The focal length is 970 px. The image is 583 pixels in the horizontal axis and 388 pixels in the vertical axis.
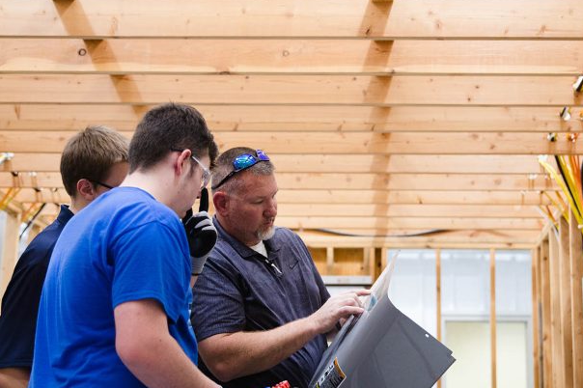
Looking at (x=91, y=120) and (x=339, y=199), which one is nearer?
(x=91, y=120)

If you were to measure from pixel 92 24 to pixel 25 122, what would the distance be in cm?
153

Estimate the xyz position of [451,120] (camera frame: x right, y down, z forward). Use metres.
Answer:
(0.89, -0.41, 5.37)

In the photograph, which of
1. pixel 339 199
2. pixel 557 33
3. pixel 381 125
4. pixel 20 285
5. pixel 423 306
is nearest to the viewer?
pixel 20 285

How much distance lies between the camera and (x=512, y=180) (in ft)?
22.3

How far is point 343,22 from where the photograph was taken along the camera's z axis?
4.16 metres

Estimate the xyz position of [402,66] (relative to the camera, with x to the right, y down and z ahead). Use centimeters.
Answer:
(53, -61, 457)

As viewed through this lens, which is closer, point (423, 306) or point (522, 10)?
point (522, 10)

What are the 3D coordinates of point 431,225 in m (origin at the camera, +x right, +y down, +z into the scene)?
(1.17, 0.26, 7.96)

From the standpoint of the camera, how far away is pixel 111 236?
73.9 inches

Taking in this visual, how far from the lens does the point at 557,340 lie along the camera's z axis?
6.90m

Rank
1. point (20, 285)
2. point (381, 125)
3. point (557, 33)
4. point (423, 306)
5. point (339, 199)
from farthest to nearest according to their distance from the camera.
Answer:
point (423, 306), point (339, 199), point (381, 125), point (557, 33), point (20, 285)

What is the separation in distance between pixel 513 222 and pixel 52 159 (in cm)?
373

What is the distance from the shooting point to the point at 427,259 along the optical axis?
1029cm

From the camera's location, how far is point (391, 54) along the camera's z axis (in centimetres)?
459

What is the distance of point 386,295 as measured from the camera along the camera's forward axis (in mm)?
2380

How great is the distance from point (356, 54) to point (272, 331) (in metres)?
2.33

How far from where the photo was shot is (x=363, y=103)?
502 centimetres

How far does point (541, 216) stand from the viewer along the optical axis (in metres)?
7.17

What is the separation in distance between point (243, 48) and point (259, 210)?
203 cm

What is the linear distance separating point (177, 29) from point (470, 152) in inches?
86.9

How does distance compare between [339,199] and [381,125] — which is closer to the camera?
[381,125]

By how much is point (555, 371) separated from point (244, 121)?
3194 millimetres
